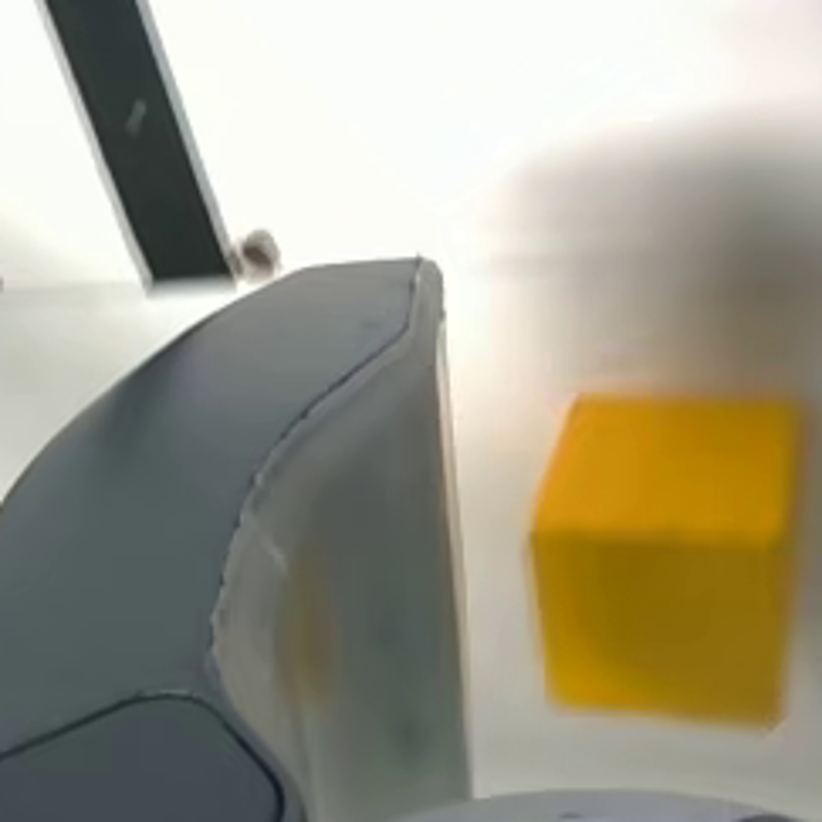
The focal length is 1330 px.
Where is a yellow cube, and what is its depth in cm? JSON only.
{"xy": [664, 512], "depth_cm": 20.8}
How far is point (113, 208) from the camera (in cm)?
24.9
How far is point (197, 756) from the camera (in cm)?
7.2
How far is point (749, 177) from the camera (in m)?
0.209
